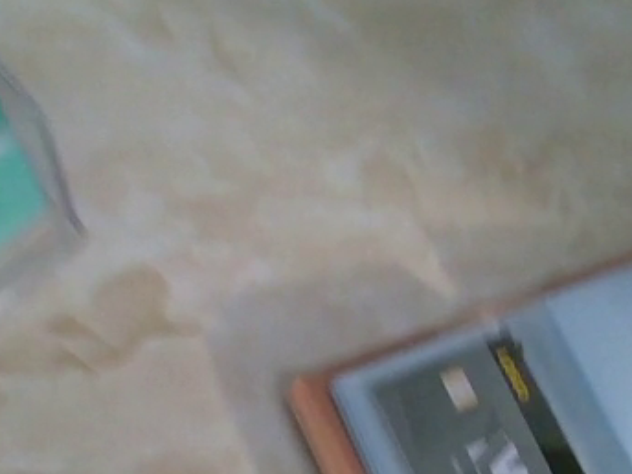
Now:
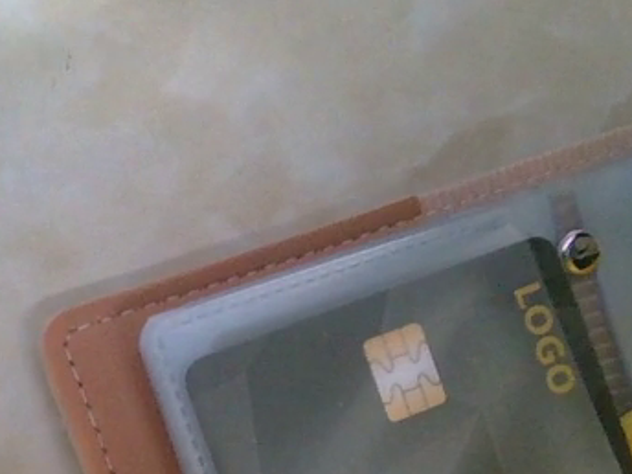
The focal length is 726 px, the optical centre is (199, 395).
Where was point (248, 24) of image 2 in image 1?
[357, 268]
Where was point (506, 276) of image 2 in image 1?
[485, 367]
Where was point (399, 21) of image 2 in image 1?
[424, 258]
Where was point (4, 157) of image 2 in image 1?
[263, 332]
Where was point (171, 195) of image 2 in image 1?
[332, 343]
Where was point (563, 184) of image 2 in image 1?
[510, 325]
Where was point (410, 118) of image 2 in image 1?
[435, 301]
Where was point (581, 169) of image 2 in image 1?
[519, 318]
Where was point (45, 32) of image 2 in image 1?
[273, 280]
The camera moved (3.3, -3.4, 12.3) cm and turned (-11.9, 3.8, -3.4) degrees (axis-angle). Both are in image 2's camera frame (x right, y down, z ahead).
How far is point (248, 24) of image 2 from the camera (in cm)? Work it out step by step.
Match in image 1: (357, 268)
Lens distortion: small
With the camera's turn undone = (357, 268) rotated by (11.9, -3.8, 3.4) degrees = (327, 116)
Shift in y = 116 − 24 = 92 px
Pixels from centre = 116 − 395 = -279 px
Depth = (focal length × move down − pixels from centre × move ahead) / shift = (726 × (-3.4) − (-279) × 12.3) / 92 = (-2468.4 − (-3431.7)) / 92 = 963.3 / 92 = 10.5 cm
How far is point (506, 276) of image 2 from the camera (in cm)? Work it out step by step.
Match in image 1: (485, 367)
Lens distortion: small
With the camera's turn undone = (485, 367) rotated by (11.9, -3.8, 3.4) degrees = (443, 231)
Shift in x = 443 − 506 = -63 px
Pixels from centre = 443 − 199 = 244 px
Depth = (focal length × move right − pixels from centre × move ahead) / shift = (726 × 3.3 − 244 × 12.3) / (-63) = (2395.8 − 3001.2) / (-63) = -605.4 / (-63) = 9.6 cm
